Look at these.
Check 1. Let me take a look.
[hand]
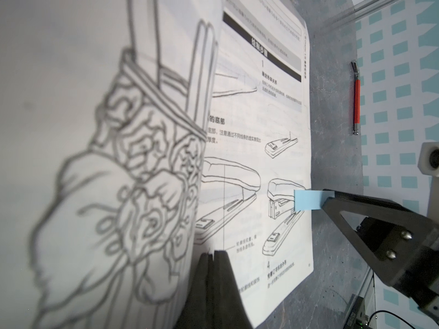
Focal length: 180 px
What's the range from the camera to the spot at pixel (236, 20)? 0.123 metres.
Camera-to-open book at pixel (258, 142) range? 0.135 metres.
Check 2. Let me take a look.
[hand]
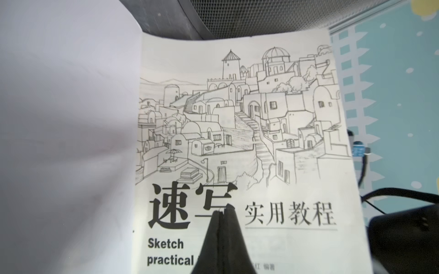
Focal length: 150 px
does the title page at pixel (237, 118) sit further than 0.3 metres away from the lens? No.
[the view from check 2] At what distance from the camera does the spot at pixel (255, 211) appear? 0.137 metres.
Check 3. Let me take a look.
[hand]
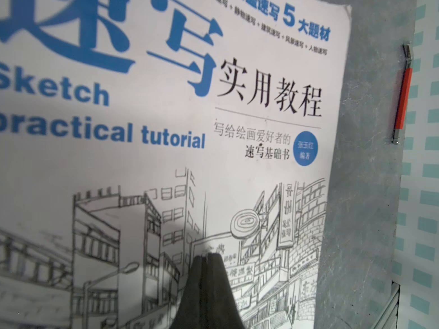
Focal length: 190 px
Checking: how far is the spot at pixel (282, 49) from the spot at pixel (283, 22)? 0.015 metres.
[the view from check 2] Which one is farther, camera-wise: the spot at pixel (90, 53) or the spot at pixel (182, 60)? The spot at pixel (182, 60).
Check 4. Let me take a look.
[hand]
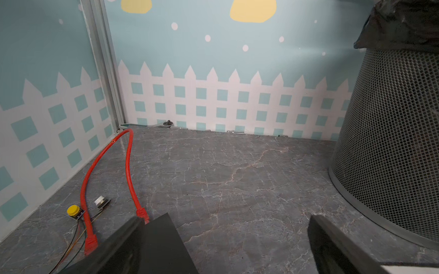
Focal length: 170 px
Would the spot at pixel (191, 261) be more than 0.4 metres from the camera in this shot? No.
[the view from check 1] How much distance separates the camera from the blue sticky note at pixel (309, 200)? 0.199 metres.
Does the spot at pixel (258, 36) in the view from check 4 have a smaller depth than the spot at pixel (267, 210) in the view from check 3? No.
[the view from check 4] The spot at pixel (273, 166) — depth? 0.373 metres.
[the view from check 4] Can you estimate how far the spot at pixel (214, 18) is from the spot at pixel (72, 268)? 0.464 metres.
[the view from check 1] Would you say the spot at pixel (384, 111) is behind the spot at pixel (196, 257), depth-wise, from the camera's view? Yes.
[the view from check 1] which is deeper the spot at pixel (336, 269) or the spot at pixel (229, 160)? The spot at pixel (336, 269).
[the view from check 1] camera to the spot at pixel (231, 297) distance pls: 0.068 metres.
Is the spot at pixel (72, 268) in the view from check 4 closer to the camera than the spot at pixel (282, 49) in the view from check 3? No.
